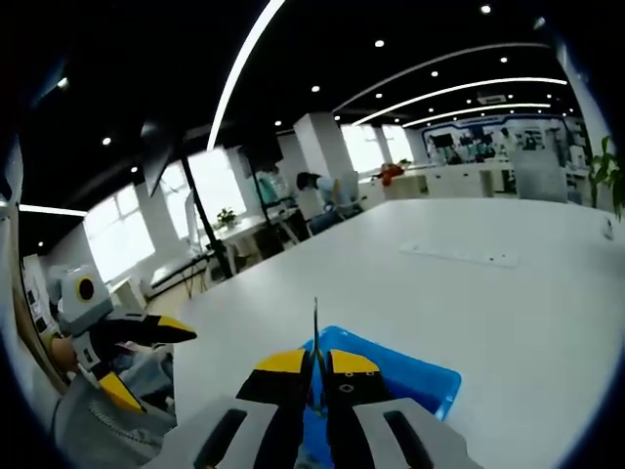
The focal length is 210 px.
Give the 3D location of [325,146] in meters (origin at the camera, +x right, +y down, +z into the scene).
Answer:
(0.192, -1.984, 3.582)

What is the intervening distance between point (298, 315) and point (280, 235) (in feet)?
7.353

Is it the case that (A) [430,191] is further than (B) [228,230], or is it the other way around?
(B) [228,230]

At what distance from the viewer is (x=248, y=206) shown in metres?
4.156

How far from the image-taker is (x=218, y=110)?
206.8cm

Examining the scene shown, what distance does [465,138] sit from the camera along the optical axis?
360.9 centimetres

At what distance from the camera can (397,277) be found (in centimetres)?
38.8

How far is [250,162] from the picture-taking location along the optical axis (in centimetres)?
163.7

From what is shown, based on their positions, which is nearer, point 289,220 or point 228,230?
point 289,220

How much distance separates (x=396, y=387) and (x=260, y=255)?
2.839 meters

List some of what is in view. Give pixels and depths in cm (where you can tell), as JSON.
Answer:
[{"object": "container", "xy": [410, 376], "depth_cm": 15.7}, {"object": "tweezers", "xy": [315, 327]}]

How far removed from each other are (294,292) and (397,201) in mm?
848

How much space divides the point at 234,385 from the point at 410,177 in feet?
9.820

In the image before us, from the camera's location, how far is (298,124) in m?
3.666

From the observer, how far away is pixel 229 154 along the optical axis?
379.4 centimetres

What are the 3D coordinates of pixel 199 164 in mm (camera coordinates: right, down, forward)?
(-2383, -1759, 3502)

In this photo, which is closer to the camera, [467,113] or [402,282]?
[402,282]

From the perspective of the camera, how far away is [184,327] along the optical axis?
0.175m
